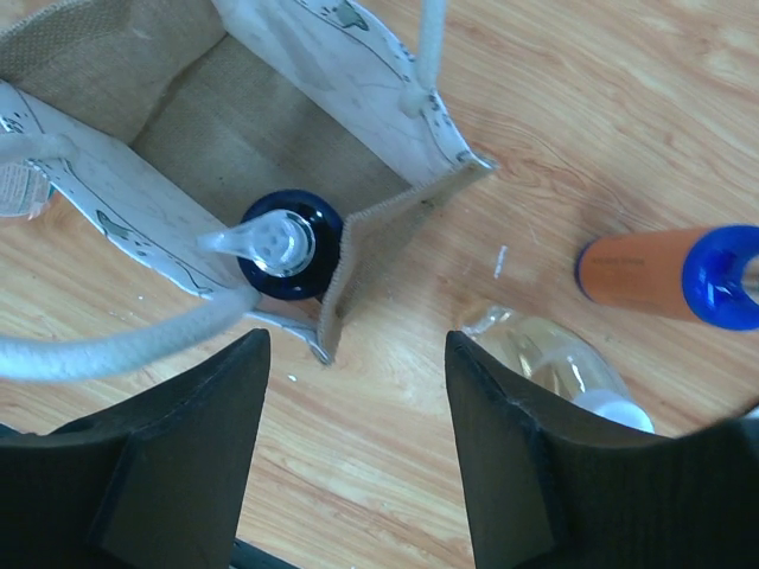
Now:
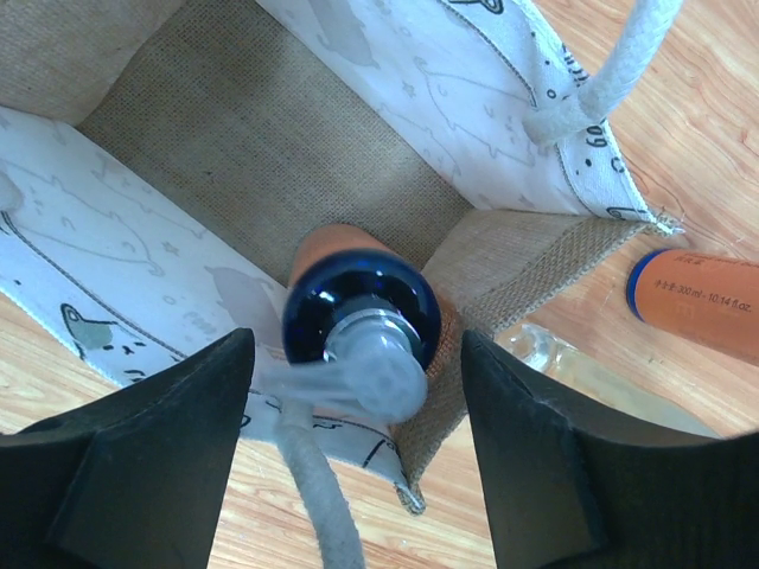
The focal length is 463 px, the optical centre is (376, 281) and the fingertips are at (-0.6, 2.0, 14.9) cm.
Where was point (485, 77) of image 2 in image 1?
[384, 80]
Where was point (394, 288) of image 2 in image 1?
[304, 208]
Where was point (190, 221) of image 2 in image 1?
[204, 211]
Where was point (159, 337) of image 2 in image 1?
[162, 245]
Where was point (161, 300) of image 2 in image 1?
[168, 234]
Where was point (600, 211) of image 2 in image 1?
[454, 160]
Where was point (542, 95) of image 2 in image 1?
[404, 81]
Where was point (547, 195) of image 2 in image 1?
[435, 160]
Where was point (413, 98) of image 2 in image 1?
[360, 110]
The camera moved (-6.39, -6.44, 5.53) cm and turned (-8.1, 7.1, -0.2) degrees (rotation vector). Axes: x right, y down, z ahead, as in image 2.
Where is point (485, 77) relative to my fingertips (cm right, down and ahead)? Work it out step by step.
Match in image 1: (384, 80)
Lens distortion: small
Without the rotation = (384, 80) rotated by (8.1, -7.1, 0.2) degrees = (326, -5)
Shift in x = 326 − 485 = -159 px
Pixels from centre = 326 − 376 = -50 px
Depth = (focal length × move right − pixels from centre × move ahead) / shift = (463 × (-6.39) − (-50) × 5.53) / (-159) = (-2958.57 − (-276.5)) / (-159) = -2682.07 / (-159) = 16.9 cm
Right of the camera = (x − centre x) × depth / focal length = (485 − 376) × 16.9 / 463 = 4.0 cm
Down from the camera = (y − centre y) × depth / focal length = (77 − 281) × 16.9 / 463 = -7.4 cm
From the fingertips = (right, down, depth) − fingertips = (4.0, -7.4, 16.9) − (-0.6, 2.0, 14.9) = (4.6, -9.4, 2.0) cm
Would the fingertips close on that exact spot? no
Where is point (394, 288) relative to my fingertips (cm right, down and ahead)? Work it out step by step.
Match in image 1: (304, 208)
Lens distortion: small
Without the rotation = (304, 208) rotated by (8.1, -7.1, 0.2) degrees = (241, 135)
Shift in x = 241 − 394 = -153 px
Pixels from centre = 241 − 376 = -135 px
Depth = (focal length × move right − pixels from centre × move ahead) / shift = (463 × (-6.39) − (-135) × 5.53) / (-153) = (-2958.57 − (-746.55)) / (-153) = -2212.02 / (-153) = 14.5 cm
Right of the camera = (x − centre x) × depth / focal length = (394 − 376) × 14.5 / 463 = 0.6 cm
Down from the camera = (y − centre y) × depth / focal length = (288 − 281) × 14.5 / 463 = 0.2 cm
From the fingertips = (right, down, depth) − fingertips = (0.6, 0.2, 14.5) − (-0.6, 2.0, 14.9) = (1.2, -1.8, -0.4) cm
Would the fingertips close on that exact spot? maybe
